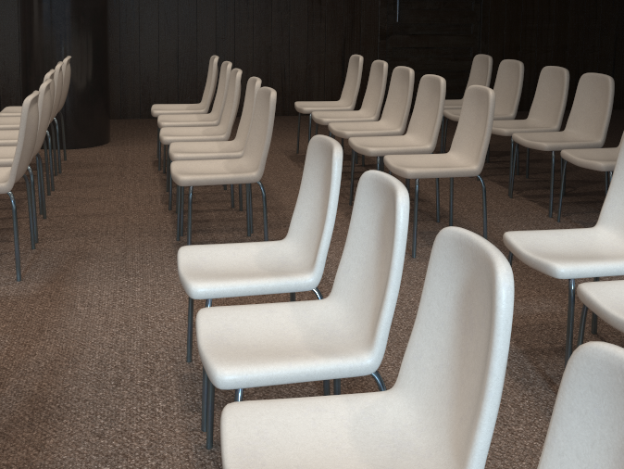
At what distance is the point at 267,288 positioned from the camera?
8.90 feet

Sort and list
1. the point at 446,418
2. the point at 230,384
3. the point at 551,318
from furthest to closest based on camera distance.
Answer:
the point at 551,318, the point at 230,384, the point at 446,418

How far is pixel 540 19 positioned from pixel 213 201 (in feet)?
19.6

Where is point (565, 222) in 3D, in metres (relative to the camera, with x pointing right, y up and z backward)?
(1.59, 0.08, -5.21)

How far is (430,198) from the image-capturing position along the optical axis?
574cm

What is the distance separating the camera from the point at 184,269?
2.83 m

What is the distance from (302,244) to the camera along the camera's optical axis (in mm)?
3020

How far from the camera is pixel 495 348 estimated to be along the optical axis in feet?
5.18

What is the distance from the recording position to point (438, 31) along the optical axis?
31.4 ft

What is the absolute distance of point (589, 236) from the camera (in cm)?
329

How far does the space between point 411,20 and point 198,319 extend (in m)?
7.71

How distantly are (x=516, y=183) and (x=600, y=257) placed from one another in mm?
3278

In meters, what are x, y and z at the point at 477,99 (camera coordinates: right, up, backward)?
(0.95, 0.77, -4.65)

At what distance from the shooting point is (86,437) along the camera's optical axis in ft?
8.87

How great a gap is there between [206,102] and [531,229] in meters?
2.77

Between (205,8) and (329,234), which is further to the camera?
(205,8)

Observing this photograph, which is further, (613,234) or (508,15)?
(508,15)

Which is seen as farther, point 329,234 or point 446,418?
point 329,234

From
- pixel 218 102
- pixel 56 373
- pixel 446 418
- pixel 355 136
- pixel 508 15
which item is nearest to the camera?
pixel 446 418

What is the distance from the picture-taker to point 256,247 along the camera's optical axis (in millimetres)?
3061

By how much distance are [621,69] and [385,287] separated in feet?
29.8

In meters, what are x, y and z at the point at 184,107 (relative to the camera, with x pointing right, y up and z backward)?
(-1.06, 1.05, -6.68)

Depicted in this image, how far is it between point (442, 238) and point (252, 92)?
330 cm
